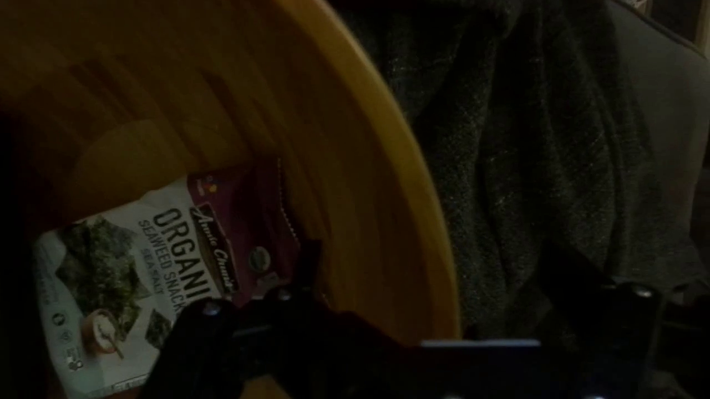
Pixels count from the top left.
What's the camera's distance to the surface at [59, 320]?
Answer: 193 millimetres
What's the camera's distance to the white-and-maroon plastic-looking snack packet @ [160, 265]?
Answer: 194 millimetres
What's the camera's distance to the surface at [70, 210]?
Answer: 208 millimetres
